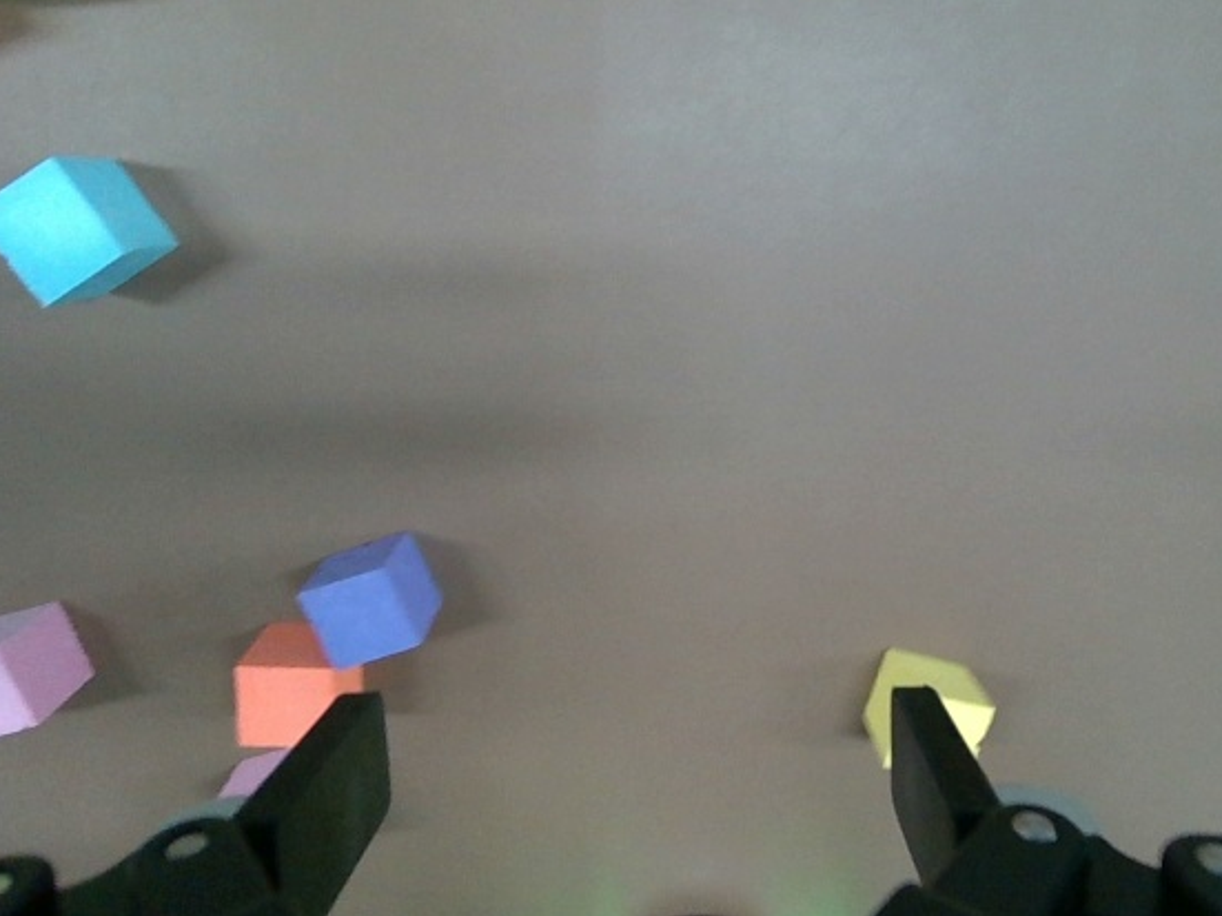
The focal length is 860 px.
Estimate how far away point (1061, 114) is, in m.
0.546
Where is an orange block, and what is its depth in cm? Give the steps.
Position in the image: (284, 677)
Opposite edges: (244, 744), (320, 649)
Size in pixels = √((320 − 244)² + (744 − 649)²) = 122 px
Physical size ≈ 7.9 cm
Depth = focal length × physical size / size in pixels = 860 × 7.9 / 122 = 55.7 cm
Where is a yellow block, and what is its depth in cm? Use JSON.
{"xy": [901, 670], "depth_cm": 62.2}
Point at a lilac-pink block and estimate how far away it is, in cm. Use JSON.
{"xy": [34, 655], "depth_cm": 55.9}
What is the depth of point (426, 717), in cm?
62.6
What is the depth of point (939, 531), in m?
0.613
